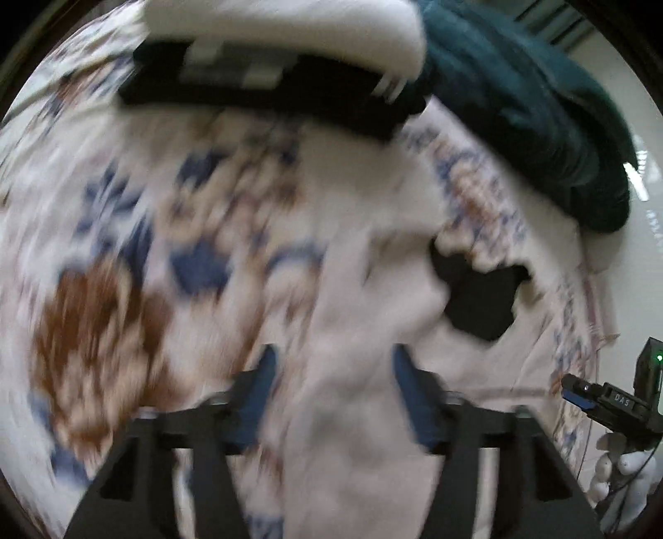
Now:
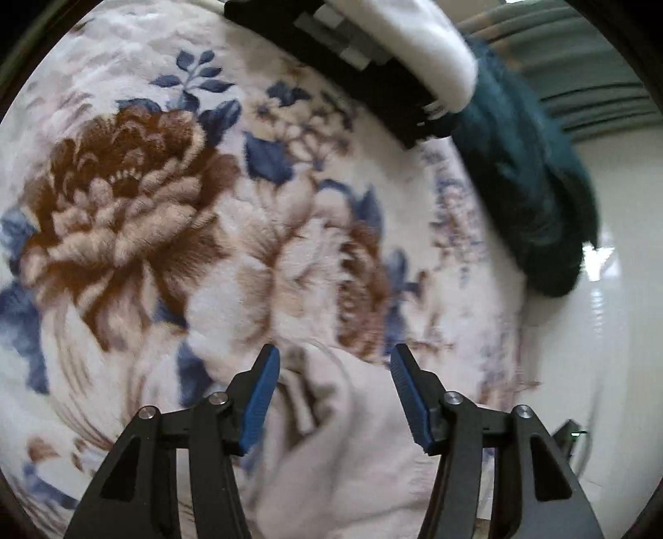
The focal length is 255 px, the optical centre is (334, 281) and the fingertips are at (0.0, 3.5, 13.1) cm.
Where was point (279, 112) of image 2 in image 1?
[195, 197]
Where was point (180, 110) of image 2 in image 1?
[101, 260]
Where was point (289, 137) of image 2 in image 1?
[213, 226]
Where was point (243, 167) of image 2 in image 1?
[172, 294]
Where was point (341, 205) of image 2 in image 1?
[302, 273]
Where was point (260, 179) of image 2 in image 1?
[197, 291]
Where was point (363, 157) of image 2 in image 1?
[322, 192]
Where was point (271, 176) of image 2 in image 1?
[209, 281]
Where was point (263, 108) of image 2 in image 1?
[177, 202]
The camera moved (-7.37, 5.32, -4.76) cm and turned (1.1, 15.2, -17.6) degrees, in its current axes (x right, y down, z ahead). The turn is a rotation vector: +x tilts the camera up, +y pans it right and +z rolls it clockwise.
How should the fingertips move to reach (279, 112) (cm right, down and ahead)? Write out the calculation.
Match in image 1: (195, 197)
Lens distortion: large, but it has little effect on this depth
Without the rotation = (195, 197) rotated by (-1.1, -15.2, 17.6) degrees = (134, 130)
Disparity in x = 134 - 279 = -145 px
Pixels from centre = 134 - 334 = -200 px
Depth = (focal length × move right - pixels from centre × move ahead) / disparity = (255 × (-7.37) - (-200) × (-4.76)) / (-145) = (-1879.35 - 952) / (-145) = -2831.35 / (-145) = 19.5 cm
Right of the camera ≈ -5.1 cm
Down from the camera ≈ -15.7 cm
From the fingertips = (right, down, depth) - fingertips = (-5.1, -15.7, 19.5) - (0.0, 3.5, 13.1) = (-5.1, -19.2, 6.4) cm
Is that point where the fingertips would close? no
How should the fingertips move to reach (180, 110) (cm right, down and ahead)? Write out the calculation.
Match in image 1: (101, 260)
Lens distortion: too large to triangulate
Depth by eye ≈ 12.7 cm
Right of the camera ≈ -11.0 cm
Down from the camera ≈ -12.3 cm
From the fingertips = (right, down, depth) - fingertips = (-11.0, -12.3, 12.7) - (0.0, 3.5, 13.1) = (-11.0, -15.8, -0.4) cm
Is that point where the fingertips would close? no
